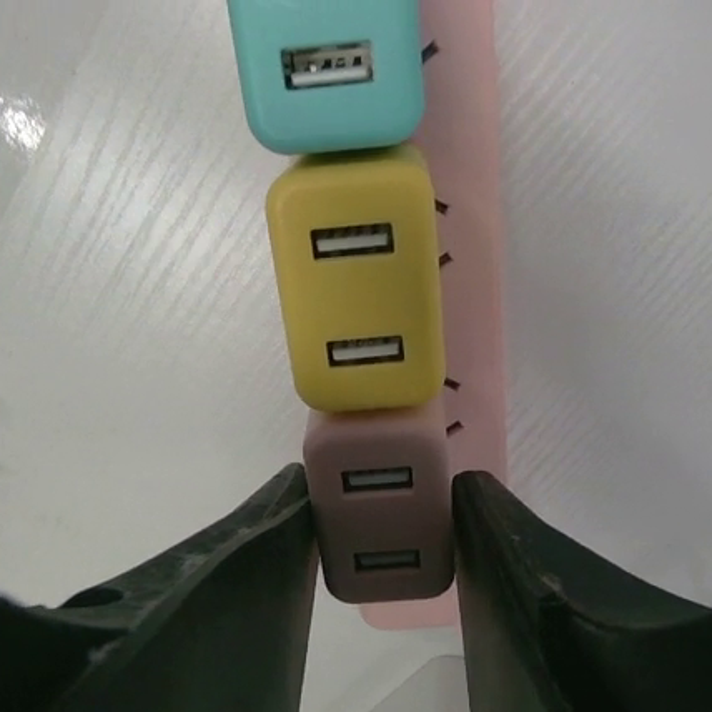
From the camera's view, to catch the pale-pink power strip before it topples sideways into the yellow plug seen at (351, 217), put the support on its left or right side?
left

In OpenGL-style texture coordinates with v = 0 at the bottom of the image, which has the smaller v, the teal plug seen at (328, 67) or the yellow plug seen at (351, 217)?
the yellow plug

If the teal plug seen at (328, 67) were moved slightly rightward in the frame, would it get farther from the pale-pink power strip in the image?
no

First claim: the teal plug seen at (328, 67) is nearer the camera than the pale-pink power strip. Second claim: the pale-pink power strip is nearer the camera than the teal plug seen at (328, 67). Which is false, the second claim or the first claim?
the second claim

